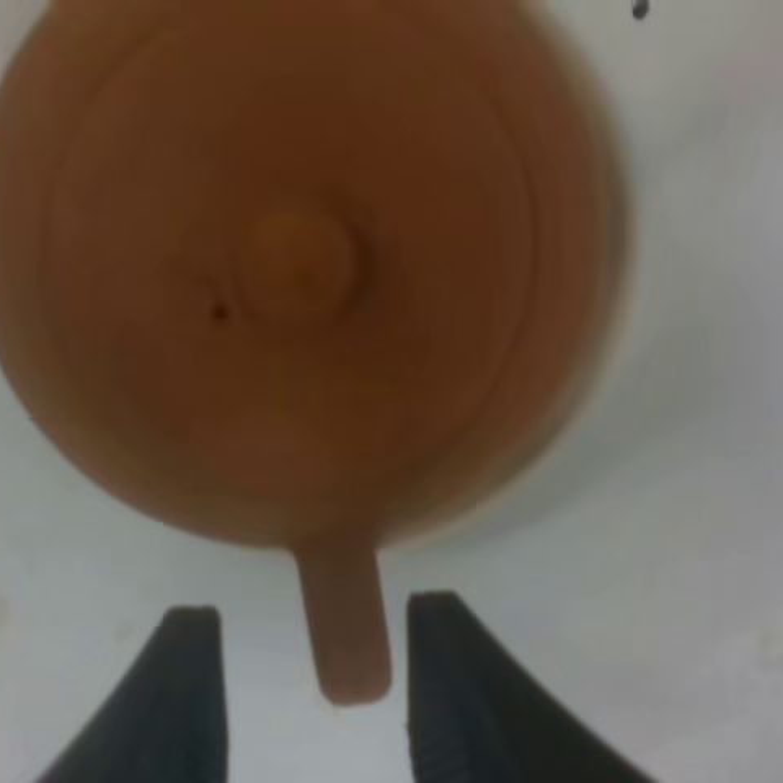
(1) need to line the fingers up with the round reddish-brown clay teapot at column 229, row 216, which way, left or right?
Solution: Left.
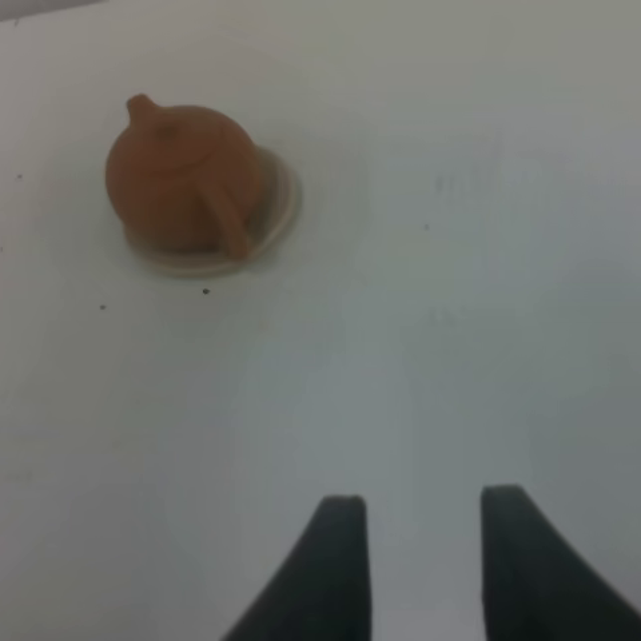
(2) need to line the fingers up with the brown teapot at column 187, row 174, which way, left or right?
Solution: Left.
